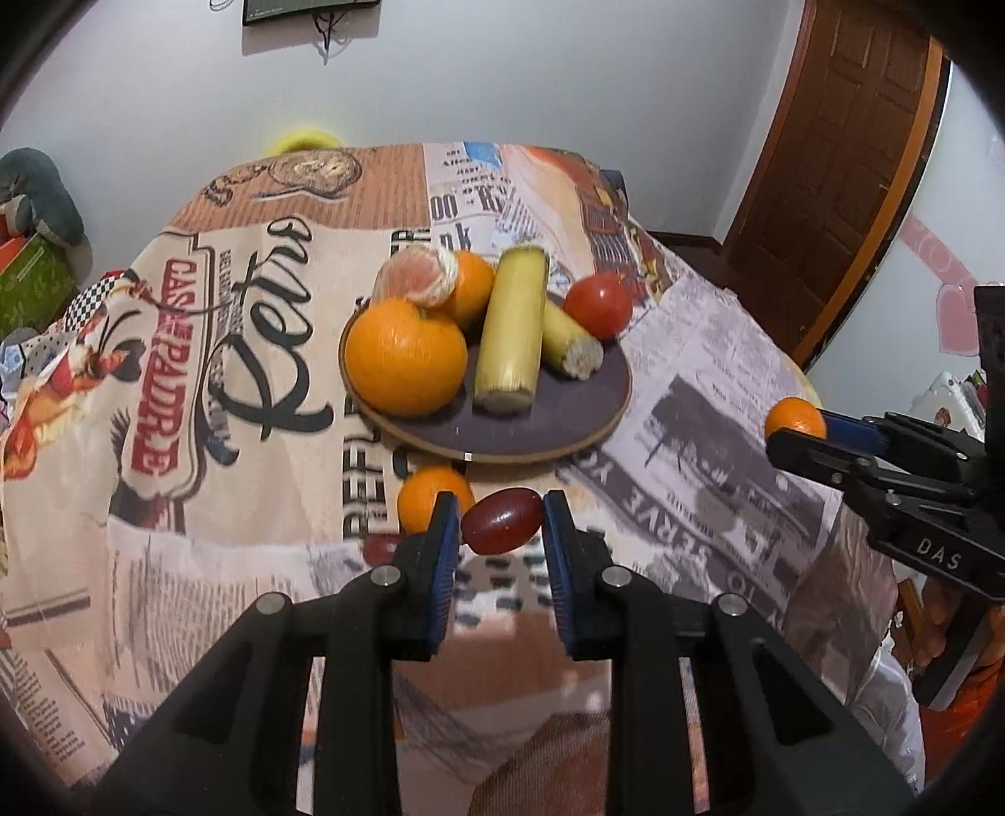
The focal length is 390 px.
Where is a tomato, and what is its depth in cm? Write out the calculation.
Pixel: (598, 305)
Edge pixels: (577, 281), (627, 324)
Span in pixels = sqrt((627 - 577)**2 + (324 - 281)**2) = 66 px
Actual span ~ 4.7 cm
Depth = focal length * actual span / span in pixels = 390 * 4.7 / 66 = 27.8 cm
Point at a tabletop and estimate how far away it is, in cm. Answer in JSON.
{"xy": [208, 477], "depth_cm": 17.2}
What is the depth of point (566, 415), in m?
0.234
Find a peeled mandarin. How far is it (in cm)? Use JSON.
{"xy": [415, 283], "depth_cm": 19.5}
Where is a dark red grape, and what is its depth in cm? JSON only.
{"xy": [503, 529], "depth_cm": 11.7}
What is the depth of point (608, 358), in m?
0.271
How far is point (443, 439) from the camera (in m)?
0.197
